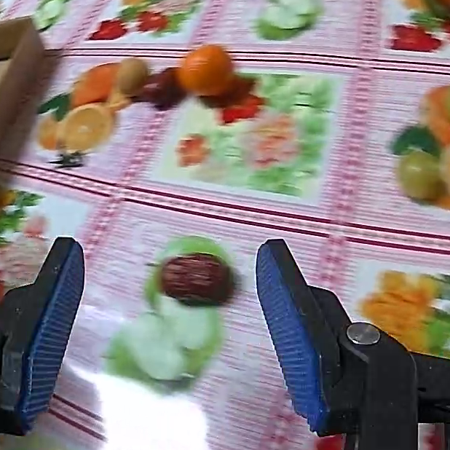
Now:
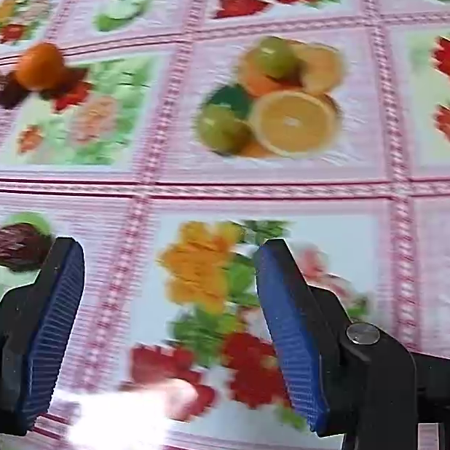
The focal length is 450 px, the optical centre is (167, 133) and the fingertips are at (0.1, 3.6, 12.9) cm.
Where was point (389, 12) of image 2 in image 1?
out of view
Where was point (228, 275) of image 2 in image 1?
[428, 330]
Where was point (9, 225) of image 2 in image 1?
[188, 254]
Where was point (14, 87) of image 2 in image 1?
[172, 86]
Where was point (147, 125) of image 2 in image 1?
[334, 157]
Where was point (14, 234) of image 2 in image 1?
[198, 266]
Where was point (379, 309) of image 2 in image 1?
out of view
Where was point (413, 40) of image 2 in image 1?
out of view
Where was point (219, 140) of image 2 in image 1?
[419, 187]
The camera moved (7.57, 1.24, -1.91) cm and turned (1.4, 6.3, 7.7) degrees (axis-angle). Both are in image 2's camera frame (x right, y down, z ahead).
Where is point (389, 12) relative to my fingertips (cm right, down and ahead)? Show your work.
Match in image 1: out of view, so can't triangulate
Depth ≈ 25.1 cm
Right of the camera ≈ 14.0 cm
Down from the camera ≈ -7.7 cm
From the fingertips = (right, down, depth) - fingertips = (14.0, -7.7, 25.1) - (0.1, 3.6, 12.9) = (13.9, -11.3, 12.2) cm
Between the fingers? no
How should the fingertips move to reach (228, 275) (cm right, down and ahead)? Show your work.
Match in image 1: (428, 330)
Lens distortion: too large to triangulate
Depth ≈ 17.9 cm
Right of the camera ≈ 2.5 cm
Down from the camera ≈ 5.9 cm
From the fingertips = (right, down, depth) - fingertips = (2.5, 5.9, 17.9) - (0.1, 3.6, 12.9) = (2.4, 2.3, 5.0) cm
Between the fingers? no
